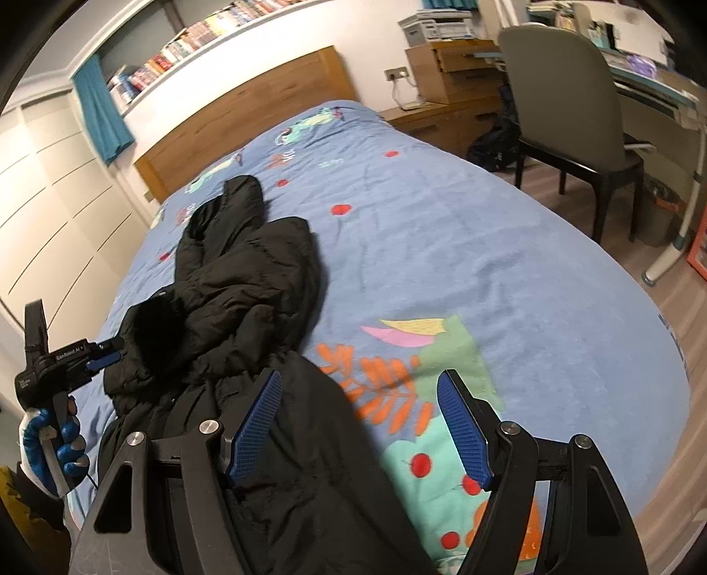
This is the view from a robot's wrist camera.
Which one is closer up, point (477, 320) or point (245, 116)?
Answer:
Point (477, 320) is closest.
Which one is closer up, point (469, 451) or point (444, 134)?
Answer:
Point (469, 451) is closest.
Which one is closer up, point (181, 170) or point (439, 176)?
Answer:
Point (439, 176) is closest.
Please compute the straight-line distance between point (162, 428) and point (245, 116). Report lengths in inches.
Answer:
Around 69.7 inches.
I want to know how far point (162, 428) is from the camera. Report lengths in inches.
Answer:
Its depth is about 10.3 inches.
